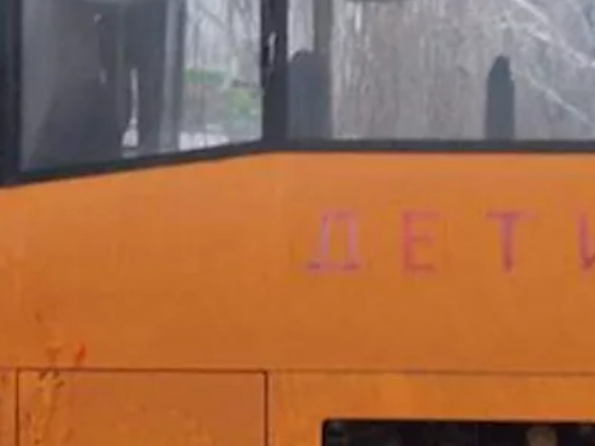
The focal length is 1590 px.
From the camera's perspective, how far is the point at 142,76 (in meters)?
5.60

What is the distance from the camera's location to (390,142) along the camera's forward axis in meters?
5.51

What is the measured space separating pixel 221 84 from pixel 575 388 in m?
1.62

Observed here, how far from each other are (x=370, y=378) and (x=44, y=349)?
3.79ft

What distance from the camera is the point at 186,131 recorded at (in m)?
5.60

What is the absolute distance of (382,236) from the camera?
550 cm

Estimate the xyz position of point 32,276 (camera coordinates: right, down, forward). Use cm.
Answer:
(-93, 19, 562)

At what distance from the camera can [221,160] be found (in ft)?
18.2

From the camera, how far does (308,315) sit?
18.2 feet

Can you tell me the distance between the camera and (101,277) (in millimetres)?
5602

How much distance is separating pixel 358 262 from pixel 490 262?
1.50 ft

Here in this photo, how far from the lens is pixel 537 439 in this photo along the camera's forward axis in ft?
18.4

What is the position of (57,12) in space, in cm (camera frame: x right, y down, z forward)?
(-85, -74, 564)

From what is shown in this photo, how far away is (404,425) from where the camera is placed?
18.5 ft

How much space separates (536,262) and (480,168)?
38cm

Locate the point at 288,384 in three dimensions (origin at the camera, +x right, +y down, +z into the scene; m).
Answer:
(-0.03, 0.57, 5.58)

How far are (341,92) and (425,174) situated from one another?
0.41 meters

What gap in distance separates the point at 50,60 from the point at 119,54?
243 mm
